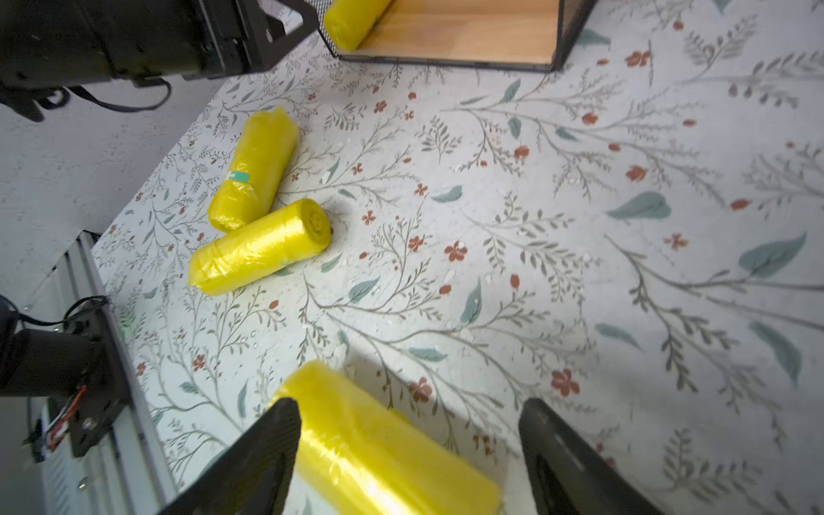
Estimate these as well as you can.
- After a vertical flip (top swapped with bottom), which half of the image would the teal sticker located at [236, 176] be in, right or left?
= left
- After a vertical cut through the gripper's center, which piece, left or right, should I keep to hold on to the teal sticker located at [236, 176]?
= left
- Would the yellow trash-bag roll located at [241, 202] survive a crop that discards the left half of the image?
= no
